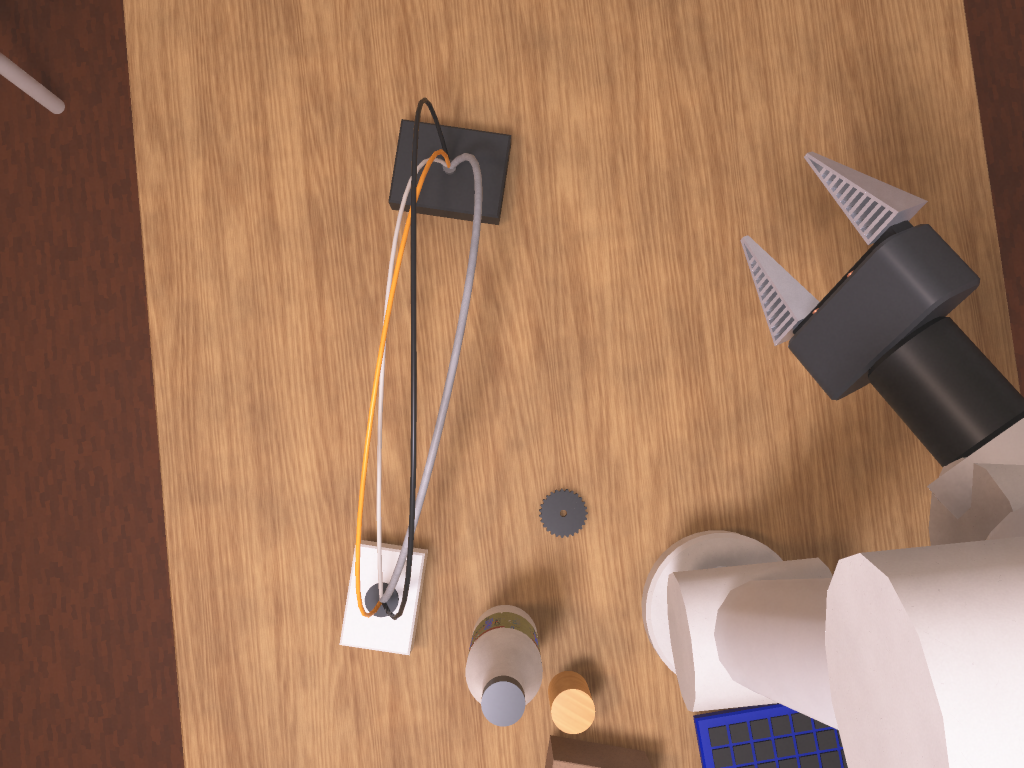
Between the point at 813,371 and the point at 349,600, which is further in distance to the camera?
the point at 349,600

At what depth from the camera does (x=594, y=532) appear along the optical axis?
0.88 m

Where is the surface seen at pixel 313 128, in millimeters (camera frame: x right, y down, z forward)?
(-189, -244, 910)

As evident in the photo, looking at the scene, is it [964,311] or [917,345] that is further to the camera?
[964,311]

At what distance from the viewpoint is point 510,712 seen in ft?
2.12

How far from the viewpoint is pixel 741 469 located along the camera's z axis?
888mm

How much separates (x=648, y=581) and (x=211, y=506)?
0.41m

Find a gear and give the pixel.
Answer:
(569,519)

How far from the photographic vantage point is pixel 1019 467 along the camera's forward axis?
47.4cm

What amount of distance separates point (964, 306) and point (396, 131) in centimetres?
56.3

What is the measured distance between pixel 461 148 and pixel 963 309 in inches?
19.47

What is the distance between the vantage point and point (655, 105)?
0.91 meters

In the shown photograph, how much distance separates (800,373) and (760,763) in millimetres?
355

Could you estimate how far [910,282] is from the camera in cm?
50.1

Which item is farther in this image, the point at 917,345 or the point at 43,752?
the point at 43,752

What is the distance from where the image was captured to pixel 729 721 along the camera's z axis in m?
0.86

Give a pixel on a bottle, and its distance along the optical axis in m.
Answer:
(504, 663), 0.698 m

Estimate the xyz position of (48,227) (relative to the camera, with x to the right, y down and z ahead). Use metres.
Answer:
(-0.837, -0.283, 1.723)

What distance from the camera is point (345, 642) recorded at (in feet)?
2.75
